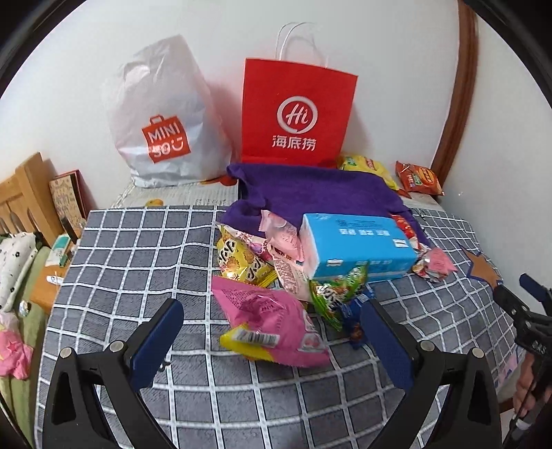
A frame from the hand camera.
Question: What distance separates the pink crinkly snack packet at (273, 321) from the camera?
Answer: 16.4 cm

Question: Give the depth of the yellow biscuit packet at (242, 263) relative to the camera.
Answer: 23.4 cm

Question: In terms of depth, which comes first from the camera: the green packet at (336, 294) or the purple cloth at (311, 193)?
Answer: The green packet

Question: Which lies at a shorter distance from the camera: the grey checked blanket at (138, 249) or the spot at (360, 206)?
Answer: The grey checked blanket at (138, 249)

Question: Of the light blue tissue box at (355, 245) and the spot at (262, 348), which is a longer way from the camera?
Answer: The light blue tissue box at (355, 245)

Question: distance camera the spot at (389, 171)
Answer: 61.2 cm

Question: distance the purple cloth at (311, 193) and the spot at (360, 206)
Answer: 10.9 cm

